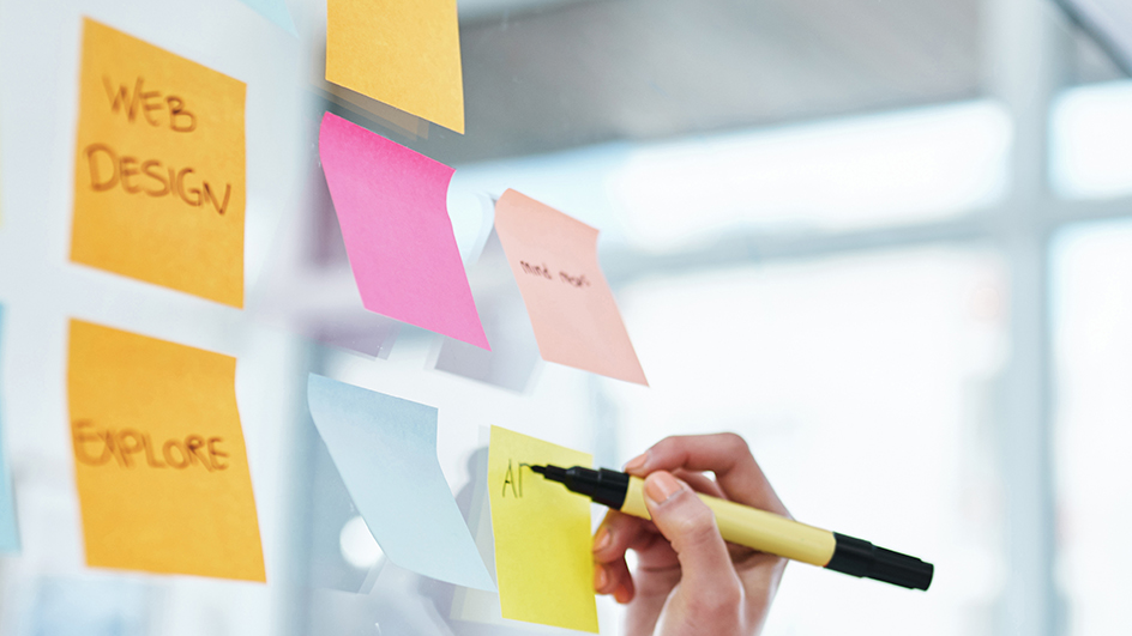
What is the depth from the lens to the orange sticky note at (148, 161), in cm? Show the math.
Edges: (85, 17), (242, 305)
Real span across the view ~ 9.3 cm
Apparent span = sqrt((242 - 85)**2 + (305 - 17)**2) = 328 px
Focal length ~ 1280 px
Distance = focal length * real span / apparent span = 1280 * 9.3 / 328 = 36.3 cm
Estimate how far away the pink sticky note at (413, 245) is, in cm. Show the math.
Edges: (324, 114), (488, 347)
Real span across the view ~ 9.9 cm
Apparent span = sqrt((488 - 324)**2 + (347 - 114)**2) = 285 px
Distance = focal length * real span / apparent span = 1280 * 9.9 / 285 = 44.5 cm
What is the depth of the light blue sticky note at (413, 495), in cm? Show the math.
Edges: (309, 375), (495, 589)
Real span across the view ~ 9.8 cm
Apparent span = sqrt((495 - 309)**2 + (589 - 375)**2) = 284 px
Distance = focal length * real span / apparent span = 1280 * 9.8 / 284 = 44.2 cm
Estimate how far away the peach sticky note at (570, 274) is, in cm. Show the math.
Edges: (506, 190), (645, 383)
Real span across the view ~ 10.0 cm
Apparent span = sqrt((645 - 506)**2 + (383 - 190)**2) = 238 px
Distance = focal length * real span / apparent span = 1280 * 10.0 / 238 = 53.8 cm
